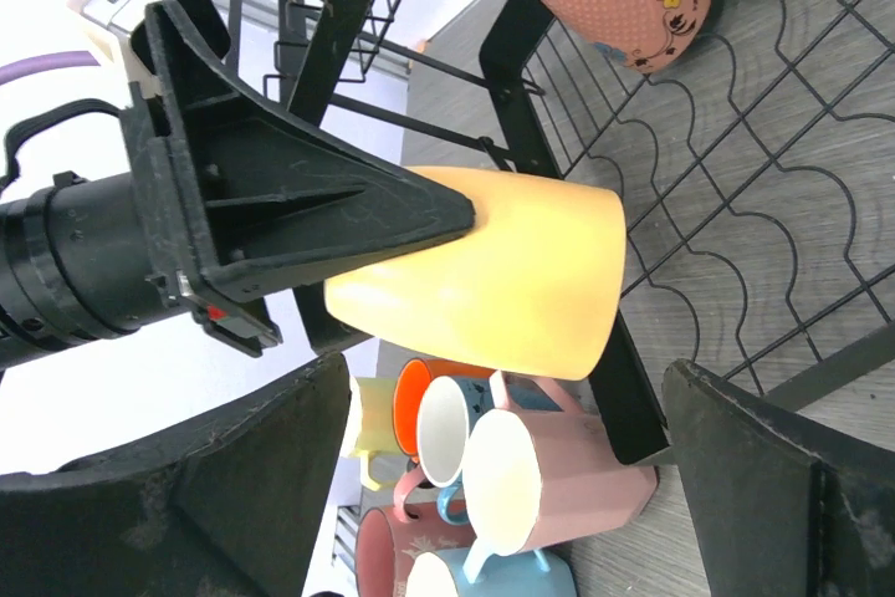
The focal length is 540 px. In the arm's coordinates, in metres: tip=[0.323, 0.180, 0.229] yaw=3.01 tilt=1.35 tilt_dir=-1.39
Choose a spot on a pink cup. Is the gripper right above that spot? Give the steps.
Pink cup: at (553, 491)
Going straight down, the gripper lands at: (854, 416)
Error right in the image ≈ -0.119 m
Error up in the image ≈ -0.036 m
Image right, in the arm's axes = (cos(yaw), sin(yaw)) = (cos(3.01), sin(3.01)) = (-0.991, 0.131)
Image up, in the arm's axes = (-sin(yaw), cos(yaw)) = (-0.131, -0.991)
Move = error right × image right + error up × image up = -0.119 × (-0.991, 0.131) + (-0.036) × (-0.131, -0.991) = (0.123, 0.020) m
Target = tip + move = (0.323, 0.180) + (0.123, 0.020) = (0.446, 0.200) m
Distance to move = √(0.123² + 0.020²) = 0.125 m
Lined up (within 0.02 m)? 0.125 ≥ 0.02, so no
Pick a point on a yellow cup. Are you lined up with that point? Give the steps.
Yellow cup: at (497, 301)
Going straight down, the gripper lands at: (854, 416)
Error right in the image ≈ -0.022 m
Error up in the image ≈ 0.027 m
Image right, in the arm's axes = (cos(yaw), sin(yaw)) = (cos(3.01), sin(3.01)) = (-0.991, 0.131)
Image up, in the arm's axes = (-sin(yaw), cos(yaw)) = (-0.131, -0.991)
Move = error right × image right + error up × image up = -0.022 × (-0.991, 0.131) + 0.027 × (-0.131, -0.991) = (0.018, -0.030) m
Target = tip + move = (0.323, 0.180) + (0.018, -0.030) = (0.341, 0.150) m
Distance to move = √(0.018² + (-0.030)²) = 0.035 m
Lined up (within 0.02 m)? 0.035 ≥ 0.02, so no
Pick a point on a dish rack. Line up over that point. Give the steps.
Dish rack: at (546, 69)
Going straight down, the gripper lands at: (854, 416)
Error right in the image ≈ -0.190 m
Error up in the image ≈ 0.333 m
Image right, in the arm's axes = (cos(yaw), sin(yaw)) = (cos(3.01), sin(3.01)) = (-0.991, 0.131)
Image up, in the arm's axes = (-sin(yaw), cos(yaw)) = (-0.131, -0.991)
Move = error right × image right + error up × image up = -0.190 × (-0.991, 0.131) + 0.333 × (-0.131, -0.991) = (0.145, -0.355) m
Target = tip + move = (0.323, 0.180) + (0.145, -0.355) = (0.468, -0.175) m
Distance to move = √(0.145² + (-0.355)²) = 0.383 m
Lined up before moving (within 0.02 m)? 0.383 ≥ 0.02, so no
